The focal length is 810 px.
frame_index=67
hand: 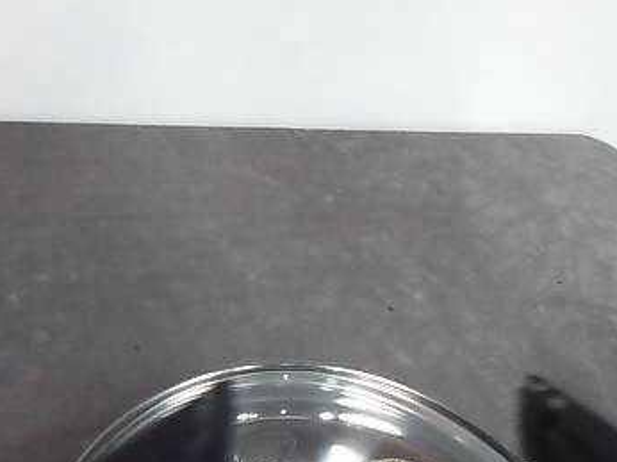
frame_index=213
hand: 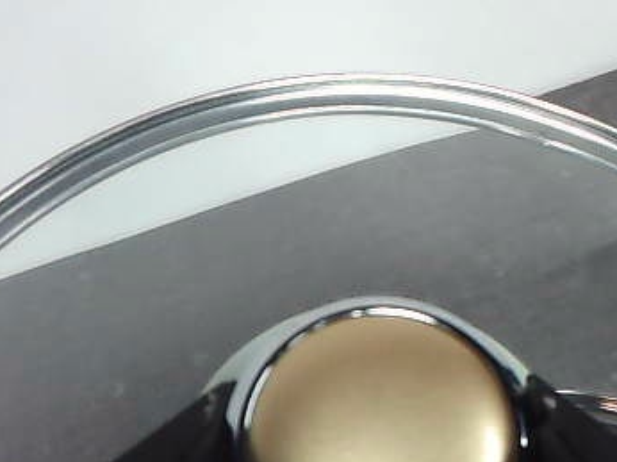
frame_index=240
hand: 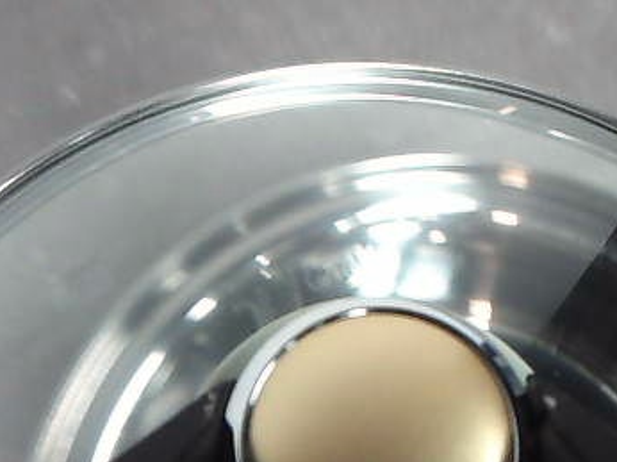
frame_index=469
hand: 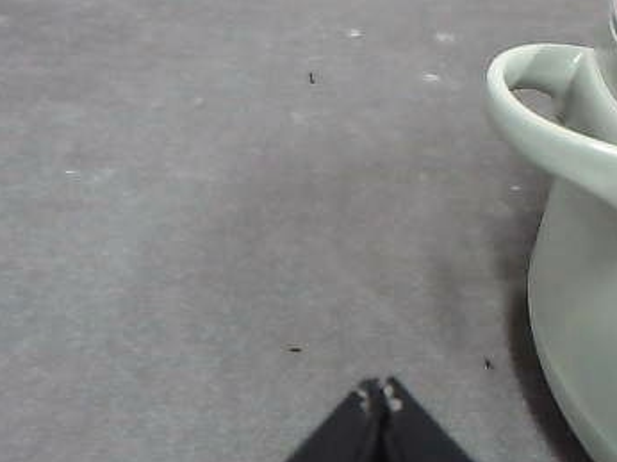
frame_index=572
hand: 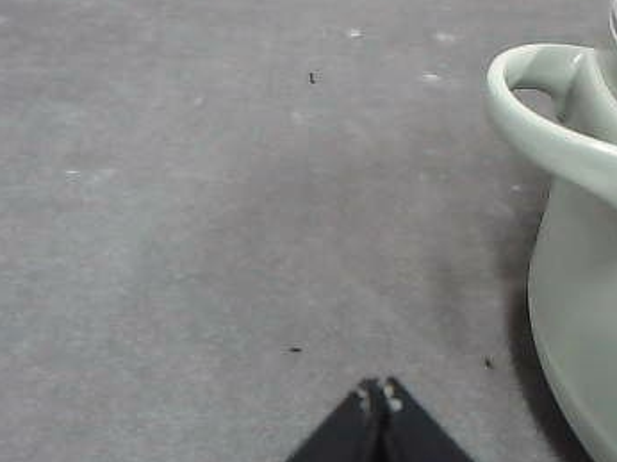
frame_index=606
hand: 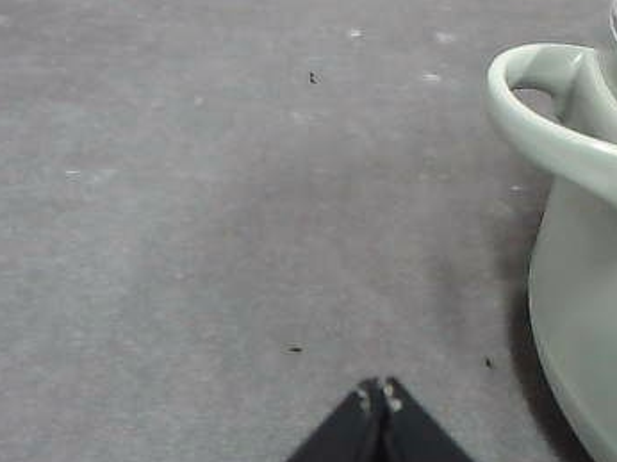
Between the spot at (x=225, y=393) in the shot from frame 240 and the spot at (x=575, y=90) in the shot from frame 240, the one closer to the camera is the spot at (x=225, y=393) in the shot from frame 240.
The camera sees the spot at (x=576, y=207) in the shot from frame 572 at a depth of 229 mm.
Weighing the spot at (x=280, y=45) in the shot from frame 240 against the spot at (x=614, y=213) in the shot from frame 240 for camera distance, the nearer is the spot at (x=614, y=213) in the shot from frame 240.
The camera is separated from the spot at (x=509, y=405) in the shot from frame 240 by 112 mm.
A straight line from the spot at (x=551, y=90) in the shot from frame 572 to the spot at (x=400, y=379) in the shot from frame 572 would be 118 mm long.
